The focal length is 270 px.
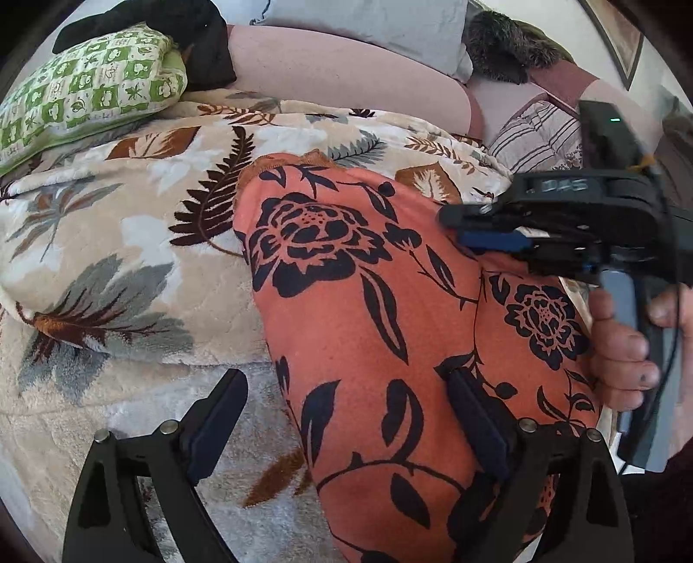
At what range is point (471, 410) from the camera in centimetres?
8.1

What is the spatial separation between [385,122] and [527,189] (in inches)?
18.95

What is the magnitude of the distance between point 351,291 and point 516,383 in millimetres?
98

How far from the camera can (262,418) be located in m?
0.118

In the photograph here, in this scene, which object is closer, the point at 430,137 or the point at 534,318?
the point at 534,318

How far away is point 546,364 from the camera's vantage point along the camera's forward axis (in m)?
0.123

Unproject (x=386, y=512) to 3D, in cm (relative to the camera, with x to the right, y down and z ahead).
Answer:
(1.3, 6.5, 6.0)

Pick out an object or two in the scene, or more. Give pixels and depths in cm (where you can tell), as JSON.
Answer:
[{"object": "orange floral garment", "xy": [368, 303], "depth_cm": 9.9}, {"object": "black cloth", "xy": [173, 26]}, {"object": "striped cover", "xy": [537, 134], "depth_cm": 50.0}, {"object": "leaf-print blanket", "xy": [129, 259], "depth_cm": 14.6}, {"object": "green-and-white patterned cushion", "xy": [87, 87]}, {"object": "grey pillow", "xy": [368, 17]}]

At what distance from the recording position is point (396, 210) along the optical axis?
153 millimetres

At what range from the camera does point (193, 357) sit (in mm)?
123

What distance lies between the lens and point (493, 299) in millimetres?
150

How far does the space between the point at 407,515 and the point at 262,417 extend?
85mm

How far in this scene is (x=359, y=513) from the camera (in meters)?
0.062

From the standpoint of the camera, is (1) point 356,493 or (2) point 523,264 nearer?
(1) point 356,493

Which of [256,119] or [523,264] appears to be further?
[256,119]

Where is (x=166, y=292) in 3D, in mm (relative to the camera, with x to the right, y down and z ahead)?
(-116, -3, 144)

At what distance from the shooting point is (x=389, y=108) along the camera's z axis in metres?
0.474

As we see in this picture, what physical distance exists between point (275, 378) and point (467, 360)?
98 millimetres
